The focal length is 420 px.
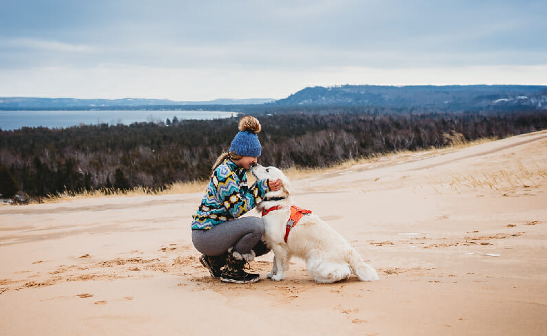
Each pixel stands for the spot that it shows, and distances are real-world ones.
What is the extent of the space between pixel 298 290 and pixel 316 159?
47.9 meters

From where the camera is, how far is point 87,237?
28.8 ft

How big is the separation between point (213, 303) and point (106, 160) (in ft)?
201

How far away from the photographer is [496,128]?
7698cm

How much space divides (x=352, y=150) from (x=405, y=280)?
5744 cm

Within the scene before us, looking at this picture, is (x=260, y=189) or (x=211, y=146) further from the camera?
(x=211, y=146)

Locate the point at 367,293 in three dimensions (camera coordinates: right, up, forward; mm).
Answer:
(834, -1121, 3833)

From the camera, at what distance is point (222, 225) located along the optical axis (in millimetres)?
4377

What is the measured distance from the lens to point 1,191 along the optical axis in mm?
38874

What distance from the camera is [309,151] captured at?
58.0 m

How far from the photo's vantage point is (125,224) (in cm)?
1032

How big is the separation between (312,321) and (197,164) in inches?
1996

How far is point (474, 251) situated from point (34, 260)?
6.51 m

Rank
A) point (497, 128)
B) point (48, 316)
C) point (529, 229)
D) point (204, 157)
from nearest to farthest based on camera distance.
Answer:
point (48, 316)
point (529, 229)
point (204, 157)
point (497, 128)

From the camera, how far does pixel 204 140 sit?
7162 cm

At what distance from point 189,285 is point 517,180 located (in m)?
9.23

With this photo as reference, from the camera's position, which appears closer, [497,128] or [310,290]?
[310,290]

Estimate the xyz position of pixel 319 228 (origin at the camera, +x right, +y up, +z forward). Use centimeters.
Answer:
(46, -61, 428)

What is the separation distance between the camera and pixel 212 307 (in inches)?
144

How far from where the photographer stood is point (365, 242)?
663cm

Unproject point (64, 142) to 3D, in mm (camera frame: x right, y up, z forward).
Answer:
(-39395, 4872, 78415)

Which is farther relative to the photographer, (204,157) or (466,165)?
(204,157)

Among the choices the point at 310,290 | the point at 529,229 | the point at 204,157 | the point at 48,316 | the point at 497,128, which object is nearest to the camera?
the point at 48,316
